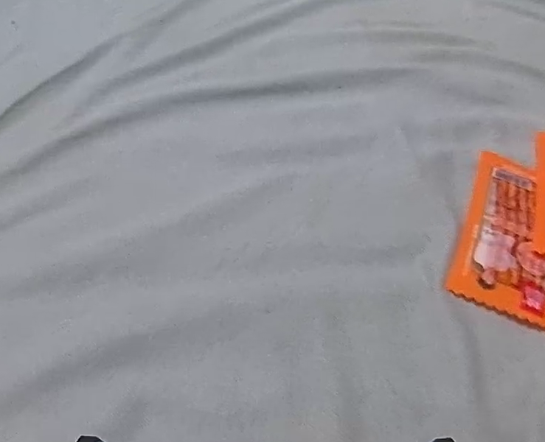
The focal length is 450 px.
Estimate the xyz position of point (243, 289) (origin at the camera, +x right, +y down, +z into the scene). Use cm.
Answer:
(-1.3, 3.1, 20.3)

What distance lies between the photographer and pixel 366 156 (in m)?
0.25

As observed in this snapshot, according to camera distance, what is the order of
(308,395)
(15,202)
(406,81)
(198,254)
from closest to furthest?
(308,395), (198,254), (15,202), (406,81)

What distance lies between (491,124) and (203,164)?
180 mm

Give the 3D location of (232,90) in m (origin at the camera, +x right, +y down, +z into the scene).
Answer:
(-0.025, -0.087, 0.291)

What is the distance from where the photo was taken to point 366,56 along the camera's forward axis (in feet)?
1.02

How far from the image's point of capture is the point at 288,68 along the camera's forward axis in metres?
0.30

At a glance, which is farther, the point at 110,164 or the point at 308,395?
the point at 110,164

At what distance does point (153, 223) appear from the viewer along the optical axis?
22.9 centimetres

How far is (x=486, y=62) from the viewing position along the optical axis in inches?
12.17

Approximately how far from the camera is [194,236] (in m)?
0.22

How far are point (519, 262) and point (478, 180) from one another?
56 millimetres

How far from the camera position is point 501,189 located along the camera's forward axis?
231 mm

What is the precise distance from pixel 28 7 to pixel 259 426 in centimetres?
54.0

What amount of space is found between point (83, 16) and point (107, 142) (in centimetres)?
22.4

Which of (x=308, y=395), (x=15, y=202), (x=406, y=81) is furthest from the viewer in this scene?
(x=406, y=81)

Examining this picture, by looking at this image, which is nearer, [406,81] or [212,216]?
[212,216]

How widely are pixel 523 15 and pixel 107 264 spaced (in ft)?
1.40

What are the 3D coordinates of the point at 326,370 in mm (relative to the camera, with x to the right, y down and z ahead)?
(22, 61, 179)

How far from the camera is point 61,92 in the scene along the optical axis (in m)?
0.31

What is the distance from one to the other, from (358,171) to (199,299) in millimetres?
109

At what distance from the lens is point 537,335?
0.596 ft

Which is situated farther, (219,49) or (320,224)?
(219,49)
